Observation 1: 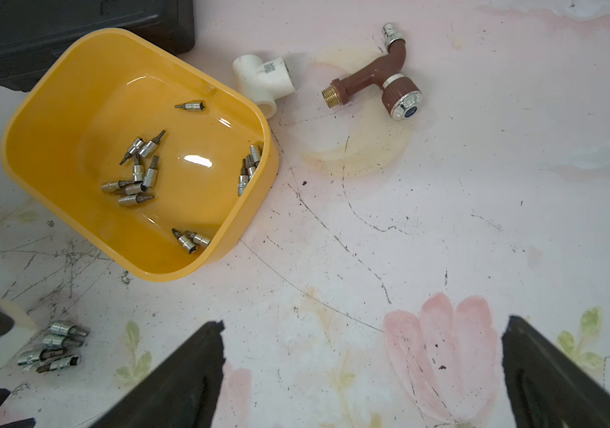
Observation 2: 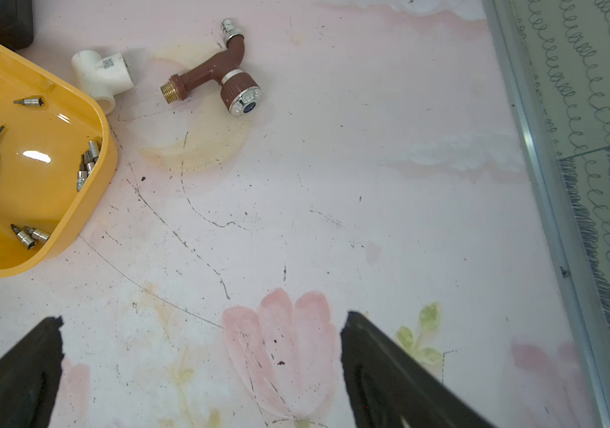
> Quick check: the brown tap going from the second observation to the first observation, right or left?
right
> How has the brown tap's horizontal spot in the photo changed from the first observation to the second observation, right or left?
left
